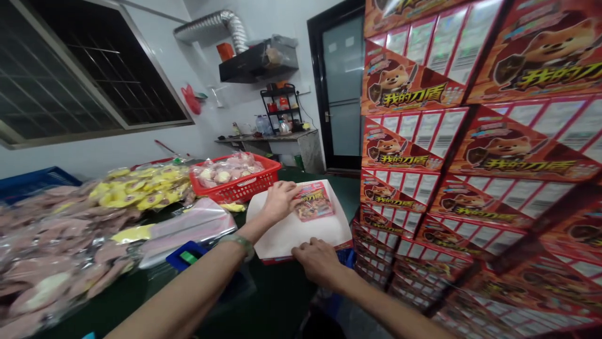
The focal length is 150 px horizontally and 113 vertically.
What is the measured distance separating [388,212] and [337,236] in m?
0.183

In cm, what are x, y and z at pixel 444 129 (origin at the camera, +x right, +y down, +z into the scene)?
(26.0, -9.6, 26.2)

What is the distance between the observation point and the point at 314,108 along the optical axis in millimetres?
1739

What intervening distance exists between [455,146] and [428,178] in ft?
0.311

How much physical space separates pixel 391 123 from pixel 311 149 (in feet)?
5.161

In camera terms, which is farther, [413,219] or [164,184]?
[164,184]

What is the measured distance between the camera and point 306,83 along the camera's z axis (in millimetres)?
1590

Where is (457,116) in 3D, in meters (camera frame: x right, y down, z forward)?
(0.265, -0.118, 0.245)

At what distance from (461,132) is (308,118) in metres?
1.758

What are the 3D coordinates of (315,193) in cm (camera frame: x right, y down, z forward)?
(4.6, 7.9, 37.3)

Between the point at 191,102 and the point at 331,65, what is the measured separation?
185.1 cm

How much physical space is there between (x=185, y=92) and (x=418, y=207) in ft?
8.935

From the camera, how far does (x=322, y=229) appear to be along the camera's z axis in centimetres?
41.1

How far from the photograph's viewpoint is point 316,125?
1852 mm

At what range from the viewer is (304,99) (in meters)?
1.718

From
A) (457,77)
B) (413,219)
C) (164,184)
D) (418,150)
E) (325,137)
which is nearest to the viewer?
(457,77)

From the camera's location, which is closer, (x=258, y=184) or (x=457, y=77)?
(x=457, y=77)

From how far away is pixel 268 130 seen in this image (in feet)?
6.913

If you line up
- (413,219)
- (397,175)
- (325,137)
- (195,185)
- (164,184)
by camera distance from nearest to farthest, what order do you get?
(397,175) < (413,219) < (195,185) < (164,184) < (325,137)

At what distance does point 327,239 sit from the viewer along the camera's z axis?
37.6cm

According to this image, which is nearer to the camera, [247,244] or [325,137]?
[247,244]

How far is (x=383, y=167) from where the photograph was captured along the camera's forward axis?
1.151ft

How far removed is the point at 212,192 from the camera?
49.0 centimetres
